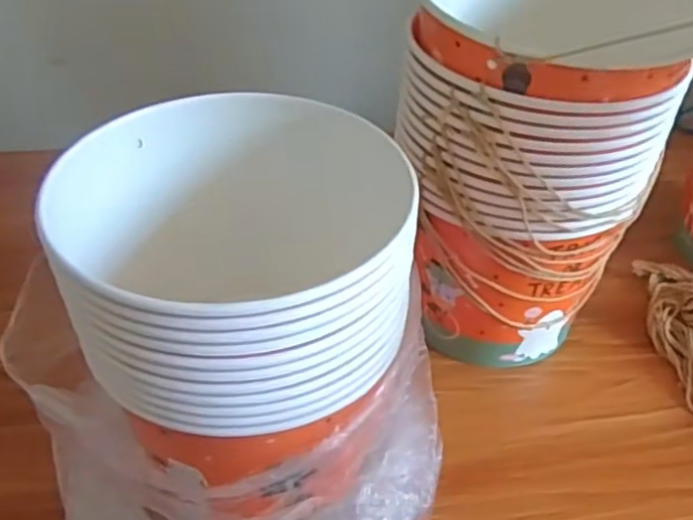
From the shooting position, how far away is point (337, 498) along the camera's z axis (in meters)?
0.377

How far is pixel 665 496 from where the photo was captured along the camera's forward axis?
1.426 ft

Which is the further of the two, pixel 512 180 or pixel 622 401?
pixel 622 401

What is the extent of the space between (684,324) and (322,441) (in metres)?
0.333

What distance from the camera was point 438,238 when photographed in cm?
44.6

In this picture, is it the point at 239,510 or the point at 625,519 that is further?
the point at 625,519

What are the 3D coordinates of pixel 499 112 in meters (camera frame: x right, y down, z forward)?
(0.080, -0.077, 0.372)

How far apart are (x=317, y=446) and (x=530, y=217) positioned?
181 mm

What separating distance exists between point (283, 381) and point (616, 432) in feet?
0.912

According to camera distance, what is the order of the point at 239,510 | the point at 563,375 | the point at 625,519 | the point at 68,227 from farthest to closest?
the point at 563,375, the point at 625,519, the point at 239,510, the point at 68,227

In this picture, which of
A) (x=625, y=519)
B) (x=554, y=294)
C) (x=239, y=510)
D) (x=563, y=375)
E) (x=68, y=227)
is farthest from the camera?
(x=563, y=375)

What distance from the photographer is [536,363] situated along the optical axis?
51.3 centimetres

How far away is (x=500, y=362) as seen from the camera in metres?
0.509

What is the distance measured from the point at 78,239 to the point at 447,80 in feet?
0.686

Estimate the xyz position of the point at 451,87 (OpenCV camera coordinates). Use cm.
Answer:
(5.6, -9.3, 38.5)

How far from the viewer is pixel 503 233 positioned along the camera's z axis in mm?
415

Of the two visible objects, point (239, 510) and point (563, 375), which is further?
point (563, 375)

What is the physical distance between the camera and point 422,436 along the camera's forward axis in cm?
40.1

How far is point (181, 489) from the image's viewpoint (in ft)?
1.172

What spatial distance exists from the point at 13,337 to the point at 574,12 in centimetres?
40.9

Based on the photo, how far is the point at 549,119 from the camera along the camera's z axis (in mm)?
368

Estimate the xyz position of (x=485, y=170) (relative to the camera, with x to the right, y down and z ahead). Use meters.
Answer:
(0.077, -0.049, 0.391)

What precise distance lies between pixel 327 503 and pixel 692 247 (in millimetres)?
415
